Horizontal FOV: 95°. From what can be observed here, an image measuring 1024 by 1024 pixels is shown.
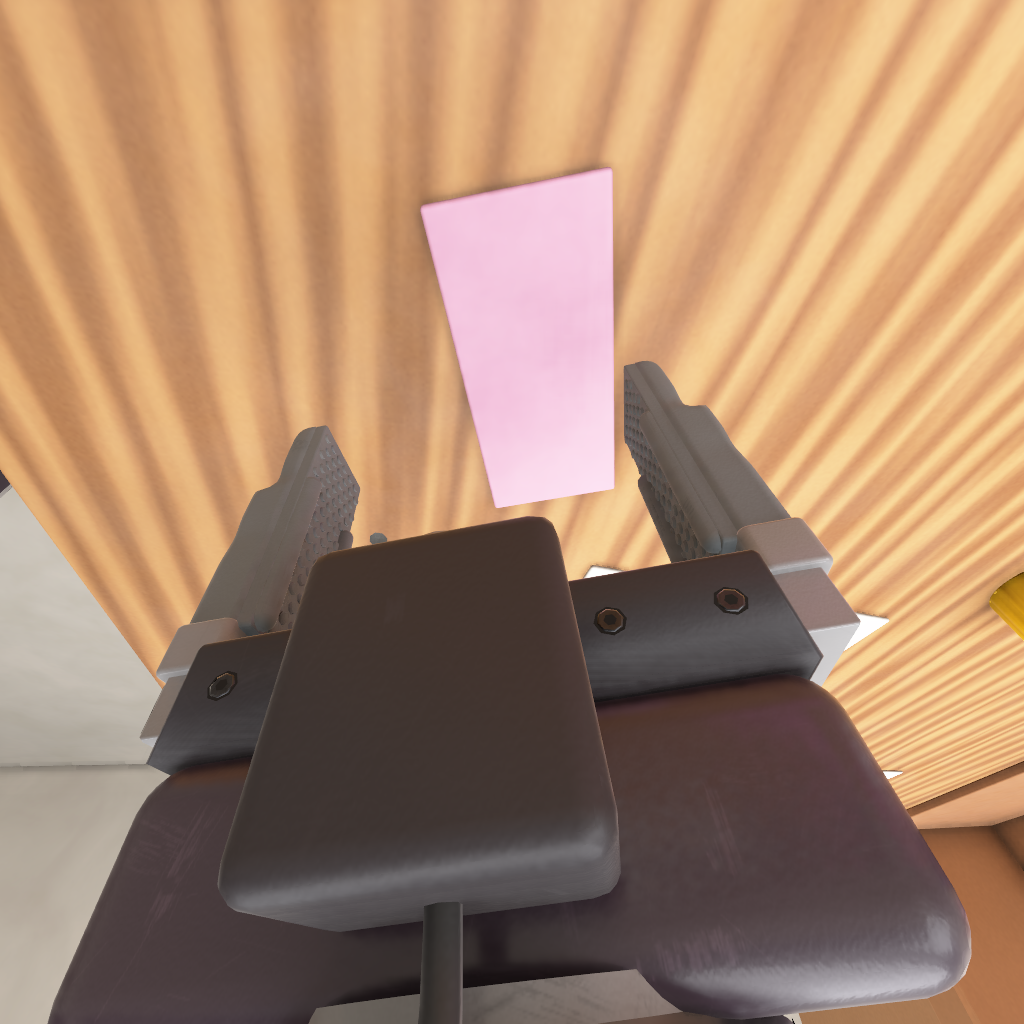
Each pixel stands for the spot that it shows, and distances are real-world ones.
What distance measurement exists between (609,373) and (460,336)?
60 millimetres

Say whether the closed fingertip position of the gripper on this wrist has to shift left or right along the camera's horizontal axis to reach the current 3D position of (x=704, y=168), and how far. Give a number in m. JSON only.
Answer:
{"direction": "right", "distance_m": 0.070}

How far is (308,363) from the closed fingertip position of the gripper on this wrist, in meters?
0.08

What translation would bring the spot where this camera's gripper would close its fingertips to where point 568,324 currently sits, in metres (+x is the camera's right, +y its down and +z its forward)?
(0.031, -0.042, 0.015)

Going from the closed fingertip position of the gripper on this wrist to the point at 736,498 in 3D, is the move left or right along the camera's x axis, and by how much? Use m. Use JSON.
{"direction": "right", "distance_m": 0.056}

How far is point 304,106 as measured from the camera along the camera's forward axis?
5.01 inches

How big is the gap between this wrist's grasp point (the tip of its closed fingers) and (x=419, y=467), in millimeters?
67

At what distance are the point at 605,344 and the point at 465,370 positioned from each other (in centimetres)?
5.4

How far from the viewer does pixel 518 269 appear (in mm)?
156

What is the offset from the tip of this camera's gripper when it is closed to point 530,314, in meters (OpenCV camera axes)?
(0.017, -0.044, 0.011)

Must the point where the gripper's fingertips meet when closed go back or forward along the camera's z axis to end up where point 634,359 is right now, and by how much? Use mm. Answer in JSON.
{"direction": "forward", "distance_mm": 29}

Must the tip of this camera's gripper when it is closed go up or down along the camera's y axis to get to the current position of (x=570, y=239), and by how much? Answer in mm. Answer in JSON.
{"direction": "up", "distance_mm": 62}

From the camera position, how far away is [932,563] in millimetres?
294

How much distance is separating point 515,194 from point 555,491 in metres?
0.12

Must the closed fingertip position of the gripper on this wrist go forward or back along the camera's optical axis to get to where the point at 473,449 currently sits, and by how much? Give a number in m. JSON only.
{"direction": "forward", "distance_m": 0.054}

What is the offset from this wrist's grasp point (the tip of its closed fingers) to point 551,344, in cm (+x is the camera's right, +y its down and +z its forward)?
(2.5, -3.6, 2.0)

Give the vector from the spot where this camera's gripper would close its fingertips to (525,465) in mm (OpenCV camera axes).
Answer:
(16, 6, 58)

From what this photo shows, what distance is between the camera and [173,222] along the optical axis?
0.469 ft

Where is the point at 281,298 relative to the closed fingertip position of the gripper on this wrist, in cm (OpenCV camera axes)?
(-6.9, -4.7, 0.5)

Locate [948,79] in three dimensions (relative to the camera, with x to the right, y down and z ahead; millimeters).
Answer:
(125, -124, 133)
